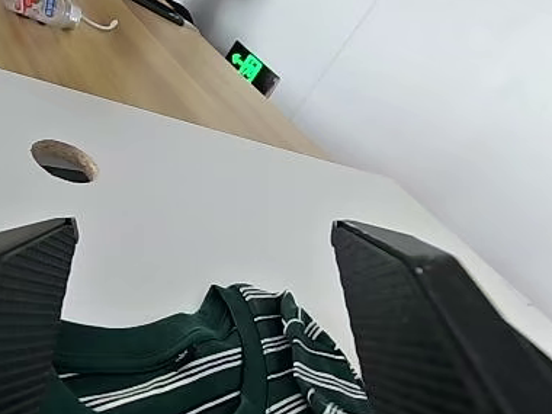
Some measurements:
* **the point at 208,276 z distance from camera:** 29.9 centimetres
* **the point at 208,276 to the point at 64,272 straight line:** 21.3 centimetres
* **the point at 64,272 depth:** 8.8 centimetres
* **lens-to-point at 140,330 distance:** 21.5 centimetres
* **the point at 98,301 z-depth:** 22.3 centimetres
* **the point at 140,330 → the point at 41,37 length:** 38.7 centimetres
